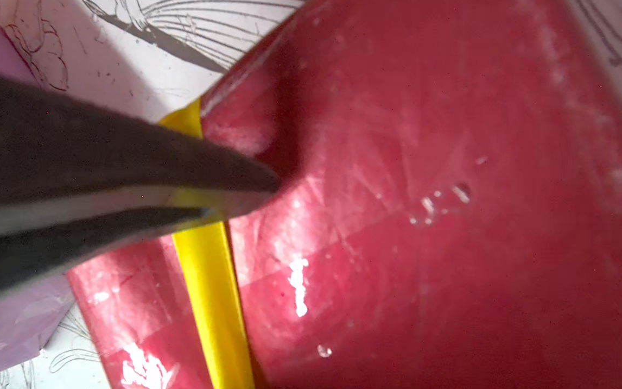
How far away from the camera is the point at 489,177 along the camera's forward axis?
0.228ft

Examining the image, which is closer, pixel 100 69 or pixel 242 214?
pixel 242 214

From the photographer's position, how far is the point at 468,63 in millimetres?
69

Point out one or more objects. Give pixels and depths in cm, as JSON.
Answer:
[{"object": "yellow ribbon", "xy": [215, 294], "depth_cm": 8.4}, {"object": "dark red gift box", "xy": [458, 238], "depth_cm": 7.2}]

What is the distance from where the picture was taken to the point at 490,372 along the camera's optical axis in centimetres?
7.2

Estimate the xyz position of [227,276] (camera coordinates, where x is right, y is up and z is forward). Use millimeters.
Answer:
(-21, -19, 85)

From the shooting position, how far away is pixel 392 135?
7.3cm

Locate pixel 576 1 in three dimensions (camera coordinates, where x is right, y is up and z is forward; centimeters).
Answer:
(7.7, 5.4, 13.4)

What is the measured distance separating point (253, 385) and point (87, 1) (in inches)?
7.71

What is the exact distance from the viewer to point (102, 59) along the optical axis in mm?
179

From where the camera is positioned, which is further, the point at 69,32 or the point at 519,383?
the point at 69,32

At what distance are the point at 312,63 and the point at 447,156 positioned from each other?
0.099 ft

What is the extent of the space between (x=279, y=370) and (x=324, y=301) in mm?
21

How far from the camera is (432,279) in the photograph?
73mm

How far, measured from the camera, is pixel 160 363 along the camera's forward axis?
92mm

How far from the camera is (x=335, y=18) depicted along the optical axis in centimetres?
7.5

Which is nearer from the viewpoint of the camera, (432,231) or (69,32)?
(432,231)

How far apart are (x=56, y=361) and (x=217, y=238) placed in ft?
0.697
